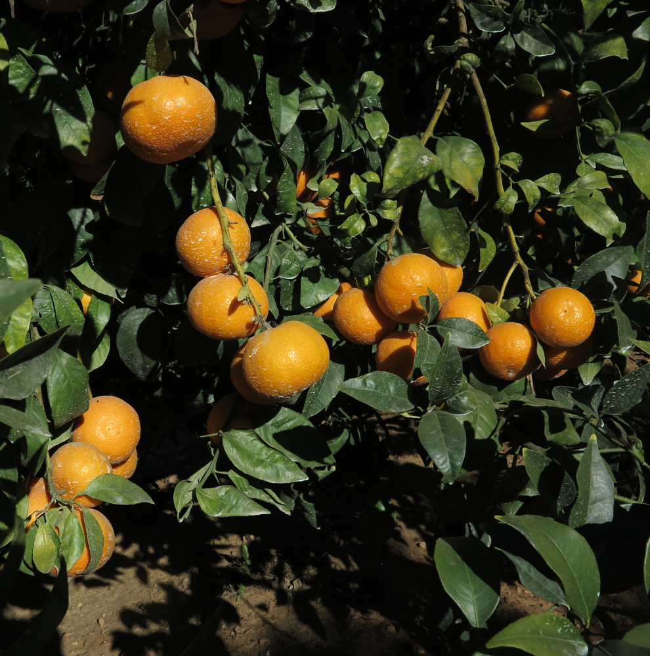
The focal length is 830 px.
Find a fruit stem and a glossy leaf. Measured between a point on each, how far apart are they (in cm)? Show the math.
Fruit stem: pixel (227, 234), depth ≈ 68.0 cm
Glossy leaf: pixel (564, 558), depth ≈ 56.1 cm
Difference in the image plane ≈ 33.6 cm
Depth difference = 68.0 - 56.1 = 11.9 cm
Distance = sqrt(difference in the image plane^2 + depth difference^2) = sqrt(33.6^2 + 11.9^2) = 35.6 cm
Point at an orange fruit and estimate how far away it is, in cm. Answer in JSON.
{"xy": [168, 118], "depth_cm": 62.6}
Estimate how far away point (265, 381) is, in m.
0.675
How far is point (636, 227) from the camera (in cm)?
89.3
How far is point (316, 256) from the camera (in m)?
0.816
